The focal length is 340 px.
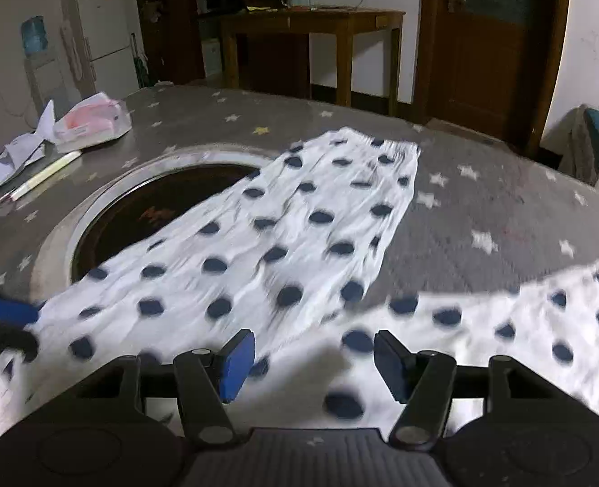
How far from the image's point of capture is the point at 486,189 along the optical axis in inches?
12.79

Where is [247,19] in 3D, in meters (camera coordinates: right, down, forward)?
(-0.280, -1.167, 1.445)

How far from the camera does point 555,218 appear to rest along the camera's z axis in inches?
11.29

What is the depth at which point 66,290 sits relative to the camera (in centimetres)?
23.3

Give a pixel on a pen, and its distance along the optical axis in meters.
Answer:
[43, 173], 0.410 meters

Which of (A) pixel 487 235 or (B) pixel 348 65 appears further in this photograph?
(B) pixel 348 65

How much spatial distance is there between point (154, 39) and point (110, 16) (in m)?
0.794

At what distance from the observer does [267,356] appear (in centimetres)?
19.1

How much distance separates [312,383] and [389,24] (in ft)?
6.405

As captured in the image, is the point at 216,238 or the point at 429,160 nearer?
the point at 216,238

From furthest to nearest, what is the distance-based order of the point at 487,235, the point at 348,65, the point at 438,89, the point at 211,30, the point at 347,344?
the point at 211,30 → the point at 438,89 → the point at 348,65 → the point at 487,235 → the point at 347,344

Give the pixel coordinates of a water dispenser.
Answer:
(39,56)

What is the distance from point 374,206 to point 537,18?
216.4 centimetres

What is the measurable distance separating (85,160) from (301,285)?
44.3cm

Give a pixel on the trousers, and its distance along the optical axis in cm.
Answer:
(278, 241), 26.8 cm

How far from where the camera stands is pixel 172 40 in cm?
313.0

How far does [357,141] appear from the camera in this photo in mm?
387

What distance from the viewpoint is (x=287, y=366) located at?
0.621 feet

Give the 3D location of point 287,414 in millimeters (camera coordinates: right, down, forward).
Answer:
(-8, 94, 169)

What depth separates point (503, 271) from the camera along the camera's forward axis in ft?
0.780
